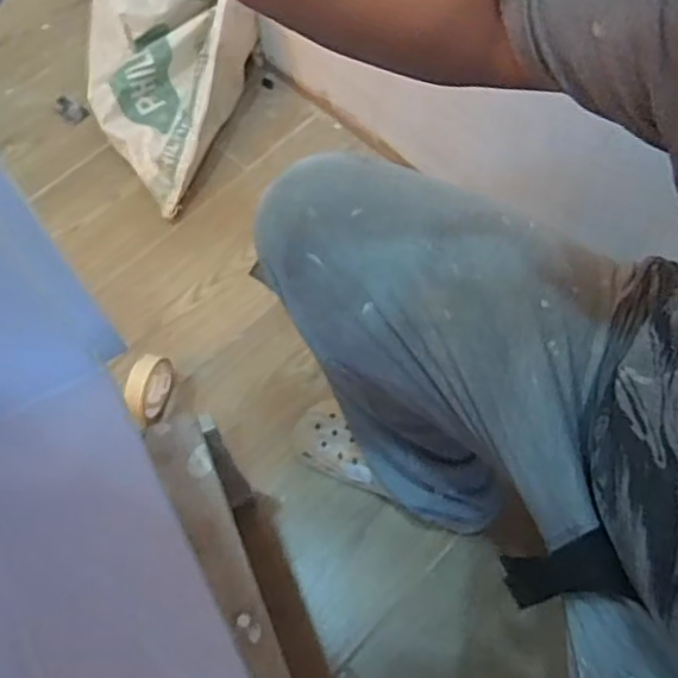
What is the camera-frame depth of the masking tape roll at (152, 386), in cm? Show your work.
Edge pixels: (164, 356), (140, 427)
True span across the line of sight ≈ 9.8 cm
Apparent span = √((164 − 140)² + (427 − 356)²) = 75 px
Focal length ≈ 680 px
Depth = focal length × true span / apparent span = 680 × 9.8 / 75 = 88.9 cm
